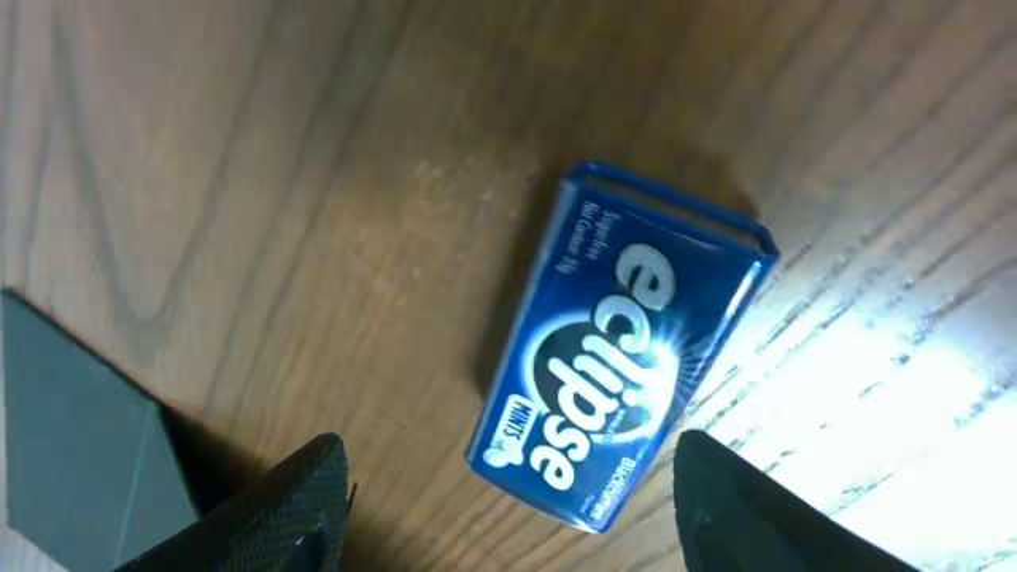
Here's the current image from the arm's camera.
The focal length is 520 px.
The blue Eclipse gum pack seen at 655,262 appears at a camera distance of 0.090 meters.
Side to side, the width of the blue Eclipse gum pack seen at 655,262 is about 0.037 meters.
